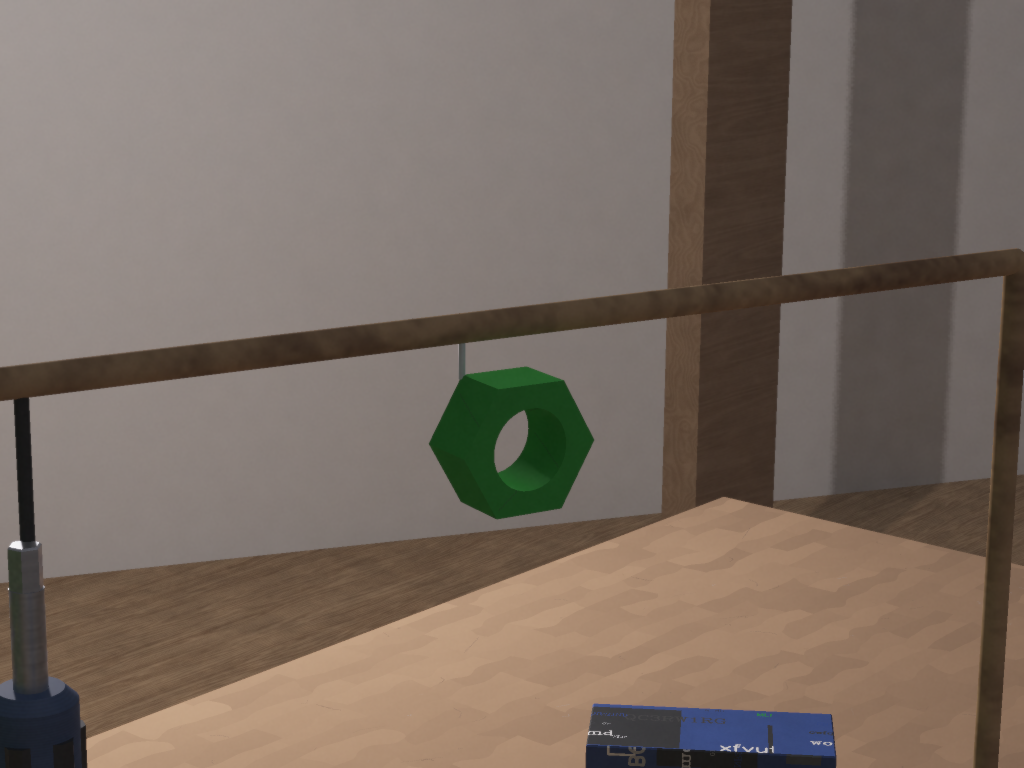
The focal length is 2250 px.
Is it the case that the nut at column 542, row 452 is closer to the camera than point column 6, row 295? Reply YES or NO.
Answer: YES
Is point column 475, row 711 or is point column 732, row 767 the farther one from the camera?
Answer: point column 475, row 711
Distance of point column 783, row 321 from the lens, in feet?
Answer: 13.0
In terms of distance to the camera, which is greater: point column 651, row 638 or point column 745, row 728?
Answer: point column 651, row 638
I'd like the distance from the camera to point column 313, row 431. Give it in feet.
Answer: 12.1
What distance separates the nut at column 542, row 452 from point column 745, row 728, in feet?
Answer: 2.2
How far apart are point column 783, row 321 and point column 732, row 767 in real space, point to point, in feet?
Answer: 9.3
